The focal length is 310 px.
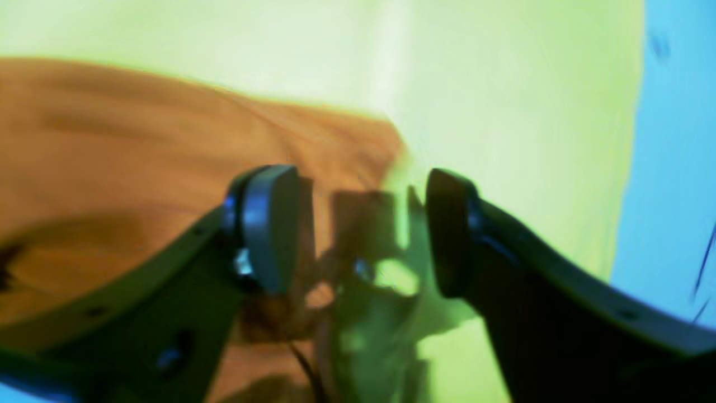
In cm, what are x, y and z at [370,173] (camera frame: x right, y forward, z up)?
(0.6, 16.4, 1.5)

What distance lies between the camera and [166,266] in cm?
6.6

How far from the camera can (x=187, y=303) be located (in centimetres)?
6.7

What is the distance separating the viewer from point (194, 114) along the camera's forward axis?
5.74 inches

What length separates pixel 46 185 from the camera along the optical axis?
13.4 centimetres

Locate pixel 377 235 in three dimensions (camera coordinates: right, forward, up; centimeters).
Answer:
(1.0, 15.7, -1.7)

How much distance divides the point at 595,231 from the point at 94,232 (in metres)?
0.315

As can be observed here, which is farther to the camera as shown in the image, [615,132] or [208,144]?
[615,132]

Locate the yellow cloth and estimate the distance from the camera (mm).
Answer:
(503, 84), 197 mm

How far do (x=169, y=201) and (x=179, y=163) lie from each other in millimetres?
20

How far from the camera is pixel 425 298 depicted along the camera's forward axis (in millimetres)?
173

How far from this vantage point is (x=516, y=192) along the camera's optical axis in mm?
207

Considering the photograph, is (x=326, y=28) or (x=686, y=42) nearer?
(x=326, y=28)

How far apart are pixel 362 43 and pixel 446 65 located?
5.4 cm

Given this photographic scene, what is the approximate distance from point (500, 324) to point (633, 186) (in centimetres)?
24.6

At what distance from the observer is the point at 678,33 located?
0.242 metres

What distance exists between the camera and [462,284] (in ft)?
0.299
